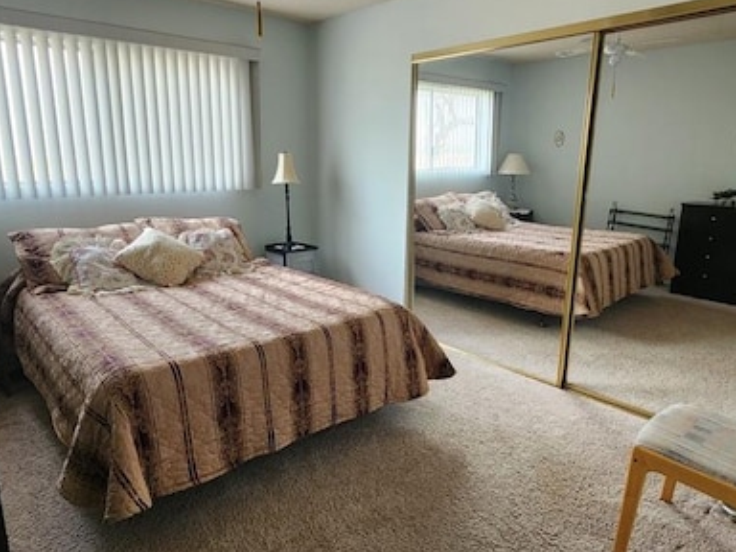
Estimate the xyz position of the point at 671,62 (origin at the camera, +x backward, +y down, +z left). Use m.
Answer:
(-2.43, -1.00, -1.42)

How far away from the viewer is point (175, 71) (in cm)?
336

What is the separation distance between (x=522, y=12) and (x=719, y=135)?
114 centimetres

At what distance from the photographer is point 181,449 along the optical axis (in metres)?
1.74

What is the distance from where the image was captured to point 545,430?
245cm

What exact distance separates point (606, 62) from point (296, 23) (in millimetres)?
2403

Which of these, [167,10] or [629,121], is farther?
[167,10]

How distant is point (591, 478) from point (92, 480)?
74.5 inches

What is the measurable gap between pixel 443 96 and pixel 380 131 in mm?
550

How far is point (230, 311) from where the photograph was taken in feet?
7.67

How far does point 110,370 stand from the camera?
1.67m

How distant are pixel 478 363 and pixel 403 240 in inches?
39.5

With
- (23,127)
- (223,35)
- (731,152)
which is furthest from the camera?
(223,35)

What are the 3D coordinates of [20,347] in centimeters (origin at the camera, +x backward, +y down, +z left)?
(-254, 38, 184)

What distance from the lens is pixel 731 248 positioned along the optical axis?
2.48 metres

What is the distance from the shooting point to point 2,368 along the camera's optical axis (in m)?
2.66

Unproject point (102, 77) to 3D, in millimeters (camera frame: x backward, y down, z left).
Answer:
(-3060, -1252, 1684)

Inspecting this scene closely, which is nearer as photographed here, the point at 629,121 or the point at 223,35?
the point at 629,121

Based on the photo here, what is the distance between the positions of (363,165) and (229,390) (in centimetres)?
237

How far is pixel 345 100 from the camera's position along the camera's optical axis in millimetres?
3847

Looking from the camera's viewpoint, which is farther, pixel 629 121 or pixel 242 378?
pixel 629 121

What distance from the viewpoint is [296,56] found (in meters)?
3.94

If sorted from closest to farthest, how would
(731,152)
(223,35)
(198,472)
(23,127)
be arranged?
(198,472) → (731,152) → (23,127) → (223,35)
